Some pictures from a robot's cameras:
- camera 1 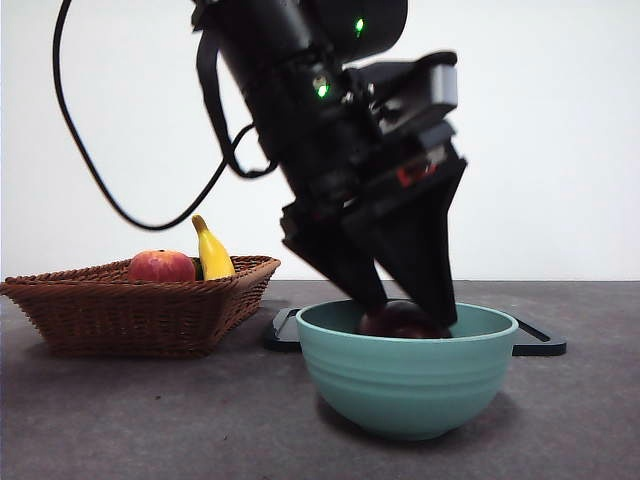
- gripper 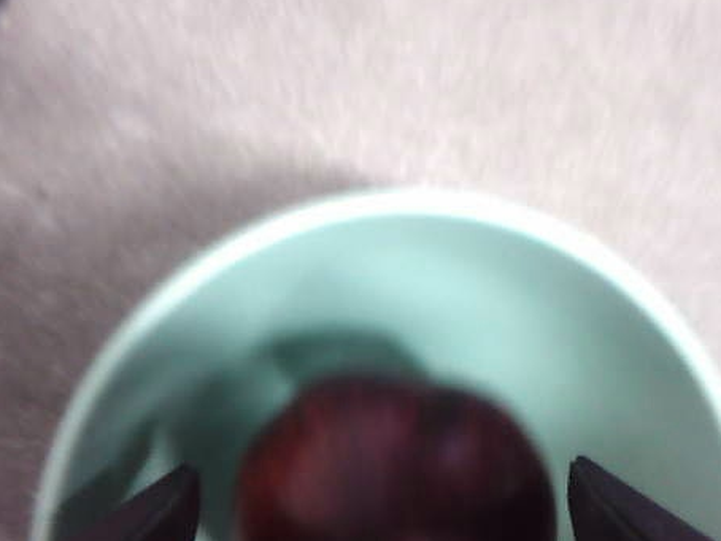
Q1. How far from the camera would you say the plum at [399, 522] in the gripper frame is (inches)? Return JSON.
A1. {"estimate_in": 4.5}

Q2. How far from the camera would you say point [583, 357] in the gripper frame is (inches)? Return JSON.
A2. {"estimate_in": 5.9}

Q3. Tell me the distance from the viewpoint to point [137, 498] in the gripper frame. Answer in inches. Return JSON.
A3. {"estimate_in": 4.2}

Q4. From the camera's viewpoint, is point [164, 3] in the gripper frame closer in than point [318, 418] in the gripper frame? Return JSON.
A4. {"estimate": false}

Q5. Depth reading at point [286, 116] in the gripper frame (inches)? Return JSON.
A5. {"estimate_in": 7.3}

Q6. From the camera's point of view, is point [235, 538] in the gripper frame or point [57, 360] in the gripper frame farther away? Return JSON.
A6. {"estimate": "point [57, 360] in the gripper frame"}

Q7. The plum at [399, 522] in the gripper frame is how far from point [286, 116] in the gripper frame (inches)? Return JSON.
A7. {"estimate_in": 4.3}

